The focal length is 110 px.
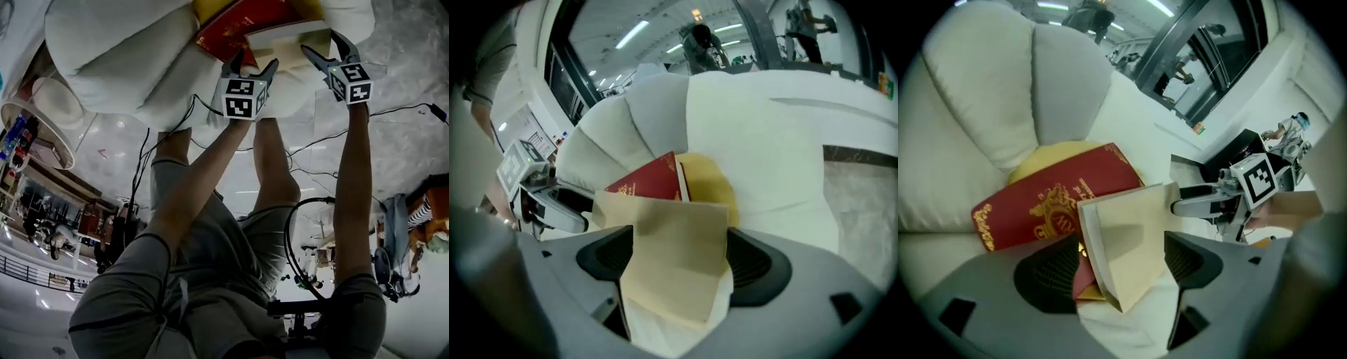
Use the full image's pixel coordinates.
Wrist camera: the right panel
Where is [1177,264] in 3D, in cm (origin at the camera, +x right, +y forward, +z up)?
(5.5, 8.3, -8.5)

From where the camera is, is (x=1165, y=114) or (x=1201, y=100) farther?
(x=1201, y=100)

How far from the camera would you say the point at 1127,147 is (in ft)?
1.083

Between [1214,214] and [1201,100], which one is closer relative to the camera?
[1214,214]

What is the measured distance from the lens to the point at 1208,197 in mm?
138

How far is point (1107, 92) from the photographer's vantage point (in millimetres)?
253

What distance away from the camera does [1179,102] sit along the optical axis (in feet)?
3.718

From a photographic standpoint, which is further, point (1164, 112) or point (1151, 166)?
point (1164, 112)

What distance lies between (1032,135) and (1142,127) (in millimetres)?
312

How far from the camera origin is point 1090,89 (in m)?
0.216

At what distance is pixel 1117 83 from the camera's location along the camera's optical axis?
265 mm

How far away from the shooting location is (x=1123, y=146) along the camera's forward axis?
12.74 inches

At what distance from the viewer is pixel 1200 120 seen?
1008mm

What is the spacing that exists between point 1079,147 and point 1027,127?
132 millimetres

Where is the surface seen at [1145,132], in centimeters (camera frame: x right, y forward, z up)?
(7.6, 34.1, 16.2)

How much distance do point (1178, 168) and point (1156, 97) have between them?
74.7cm

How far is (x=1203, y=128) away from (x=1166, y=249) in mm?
1196

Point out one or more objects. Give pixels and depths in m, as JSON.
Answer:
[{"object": "yellow cushion", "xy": [1048, 155], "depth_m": 0.208}]
